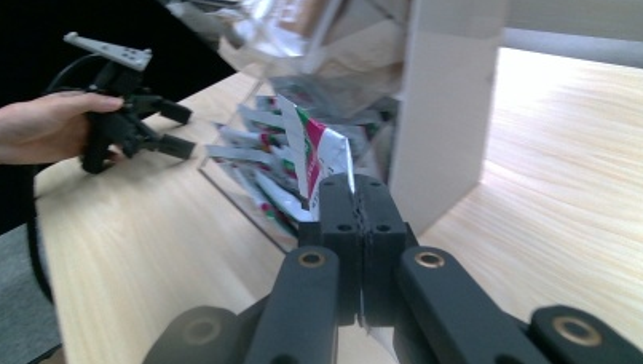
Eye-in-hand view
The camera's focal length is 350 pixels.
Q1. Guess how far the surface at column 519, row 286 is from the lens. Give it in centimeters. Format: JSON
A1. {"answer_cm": 23.1}

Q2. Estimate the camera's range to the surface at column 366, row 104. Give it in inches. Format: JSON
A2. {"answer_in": 7.5}

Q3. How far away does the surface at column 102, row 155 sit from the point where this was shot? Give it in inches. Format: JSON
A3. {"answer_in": 17.0}

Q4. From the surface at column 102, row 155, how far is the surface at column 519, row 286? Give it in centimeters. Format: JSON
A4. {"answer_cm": 46.6}

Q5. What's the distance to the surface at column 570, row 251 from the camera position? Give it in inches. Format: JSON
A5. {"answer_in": 9.5}

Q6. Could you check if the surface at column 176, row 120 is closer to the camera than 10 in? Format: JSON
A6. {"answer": false}

